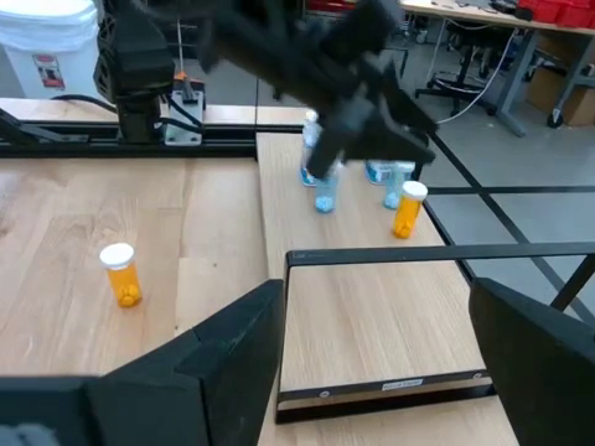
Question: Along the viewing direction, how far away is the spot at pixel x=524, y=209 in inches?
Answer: 81.2 inches

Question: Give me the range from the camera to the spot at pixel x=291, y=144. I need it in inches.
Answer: 22.6 inches

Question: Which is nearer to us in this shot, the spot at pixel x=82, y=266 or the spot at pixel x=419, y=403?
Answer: The spot at pixel x=419, y=403

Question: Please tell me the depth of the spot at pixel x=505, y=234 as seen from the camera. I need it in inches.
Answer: 74.2 inches

